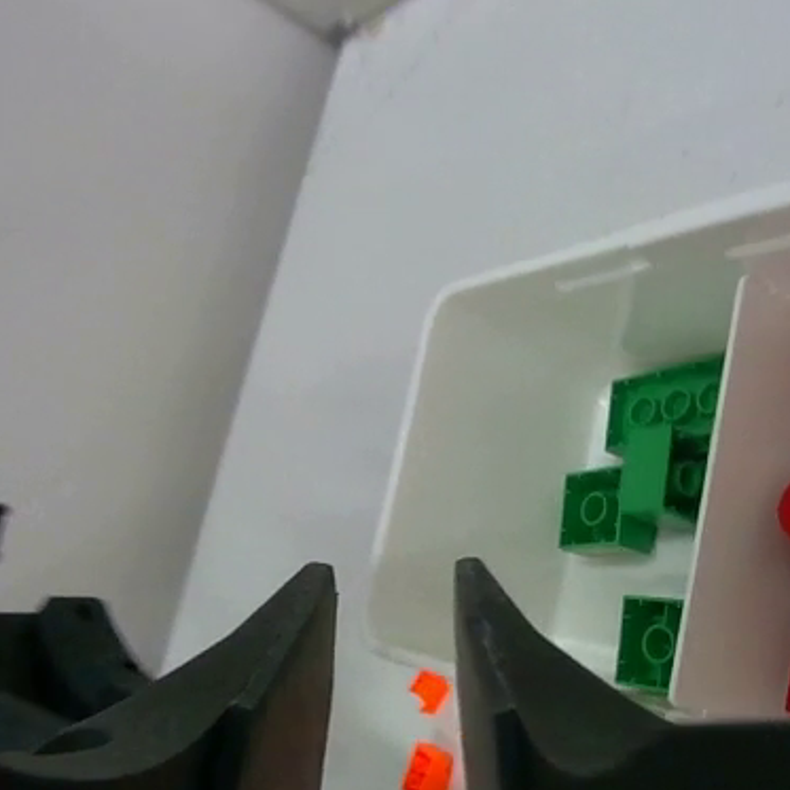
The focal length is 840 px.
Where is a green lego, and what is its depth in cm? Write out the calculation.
Location: (596, 528)
Edge pixels: (607, 469), (607, 551)
Span in pixels = 551 - 469 = 82 px
Actual span: about 3.2 cm
Distance = focal length * actual span / span in pixels = 840 * 3.2 / 82 = 32.8 cm
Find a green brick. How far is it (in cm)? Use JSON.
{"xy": [676, 395], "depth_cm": 32.1}
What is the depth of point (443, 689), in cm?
39.8
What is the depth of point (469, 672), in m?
0.100
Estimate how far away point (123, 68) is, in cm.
69.6
